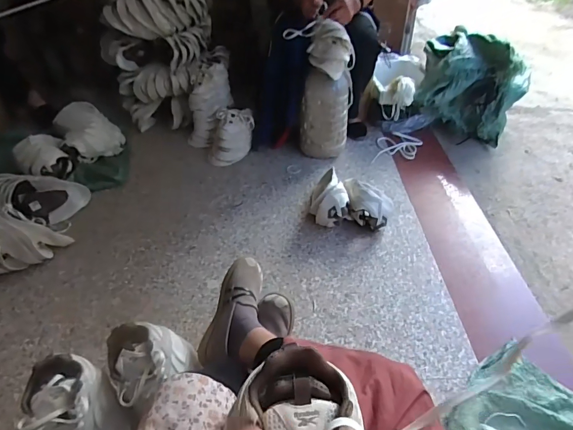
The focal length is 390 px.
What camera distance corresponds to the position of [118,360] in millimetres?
737

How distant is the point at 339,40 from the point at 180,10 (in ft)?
2.36

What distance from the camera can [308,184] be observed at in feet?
4.65

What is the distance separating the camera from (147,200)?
134.5 cm

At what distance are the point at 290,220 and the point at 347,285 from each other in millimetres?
309

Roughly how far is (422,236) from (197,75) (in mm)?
1115

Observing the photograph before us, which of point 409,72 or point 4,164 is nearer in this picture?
point 4,164

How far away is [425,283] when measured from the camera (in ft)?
3.51

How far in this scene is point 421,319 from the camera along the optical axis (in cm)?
98.1

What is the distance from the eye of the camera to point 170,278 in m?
1.09

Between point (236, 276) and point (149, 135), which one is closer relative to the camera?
point (236, 276)

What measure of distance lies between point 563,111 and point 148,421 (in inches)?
102.98

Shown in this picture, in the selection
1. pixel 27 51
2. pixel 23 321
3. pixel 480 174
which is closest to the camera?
pixel 23 321

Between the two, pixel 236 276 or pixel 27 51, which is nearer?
pixel 236 276

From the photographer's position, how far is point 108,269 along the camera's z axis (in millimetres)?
1105

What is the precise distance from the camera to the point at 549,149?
184.6cm

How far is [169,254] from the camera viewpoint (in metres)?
1.16

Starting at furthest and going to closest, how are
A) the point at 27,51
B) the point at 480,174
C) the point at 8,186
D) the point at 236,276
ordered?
1. the point at 27,51
2. the point at 480,174
3. the point at 8,186
4. the point at 236,276

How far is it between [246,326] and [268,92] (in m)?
1.05

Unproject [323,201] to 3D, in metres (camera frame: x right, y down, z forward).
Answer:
(0.113, -0.040, 1.180)

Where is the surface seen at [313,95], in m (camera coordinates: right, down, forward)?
(0.098, -0.428, 1.400)

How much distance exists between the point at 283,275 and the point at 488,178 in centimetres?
95.4

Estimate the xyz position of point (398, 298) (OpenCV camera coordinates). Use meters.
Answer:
(0.295, 0.220, 1.032)
